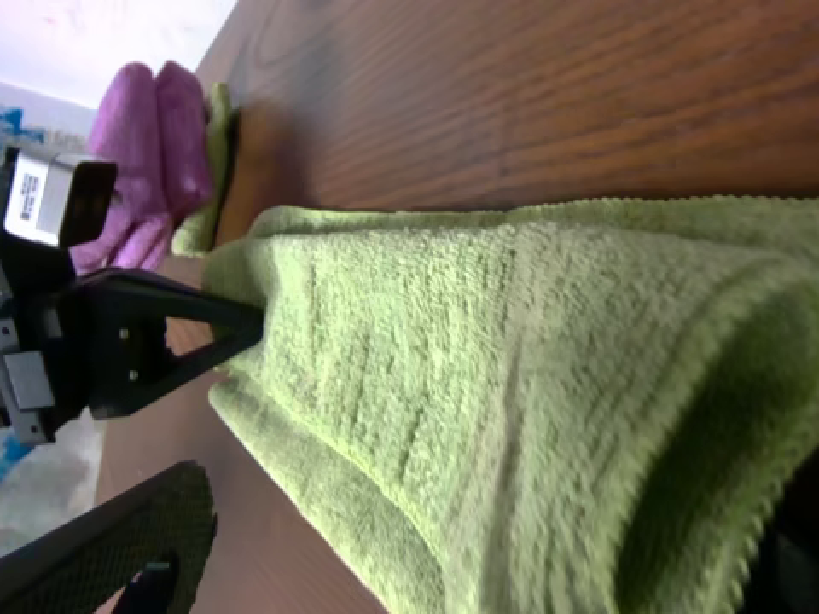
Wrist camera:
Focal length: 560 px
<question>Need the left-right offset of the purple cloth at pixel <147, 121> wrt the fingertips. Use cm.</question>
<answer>My estimate is 24.0 cm to the left.</answer>
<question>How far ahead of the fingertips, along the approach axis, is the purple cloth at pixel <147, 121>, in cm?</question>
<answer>Around 37.4 cm forward.</answer>
